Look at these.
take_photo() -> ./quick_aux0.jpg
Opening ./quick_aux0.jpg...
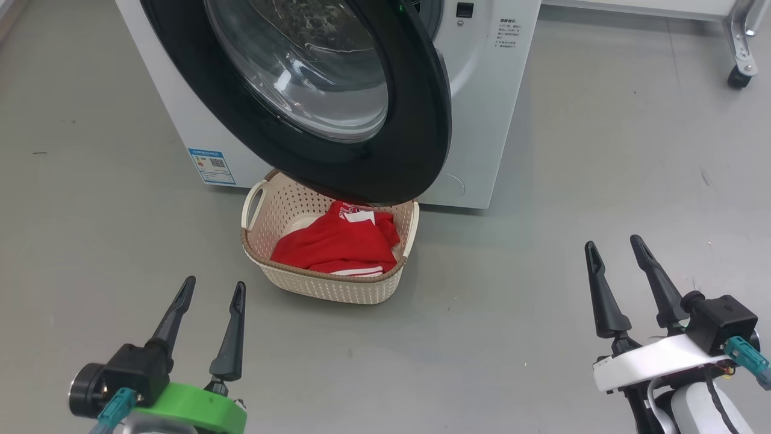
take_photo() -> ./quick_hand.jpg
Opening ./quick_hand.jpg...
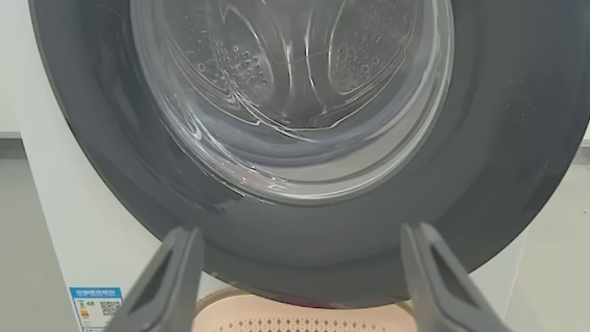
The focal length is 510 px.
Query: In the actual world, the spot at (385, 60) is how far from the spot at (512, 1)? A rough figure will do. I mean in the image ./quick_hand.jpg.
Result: Just about 0.20m.
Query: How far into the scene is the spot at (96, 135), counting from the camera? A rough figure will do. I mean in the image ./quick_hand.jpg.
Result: Approximately 0.51m.
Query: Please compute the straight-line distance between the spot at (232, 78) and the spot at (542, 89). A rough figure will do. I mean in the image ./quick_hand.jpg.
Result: I get 0.33m.
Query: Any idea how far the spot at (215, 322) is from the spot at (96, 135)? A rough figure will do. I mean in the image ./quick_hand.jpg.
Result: Roughly 0.26m.
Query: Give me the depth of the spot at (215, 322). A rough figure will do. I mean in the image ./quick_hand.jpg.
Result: Somewhere near 0.60m.
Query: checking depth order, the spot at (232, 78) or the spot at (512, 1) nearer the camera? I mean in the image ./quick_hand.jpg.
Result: The spot at (512, 1) is closer.
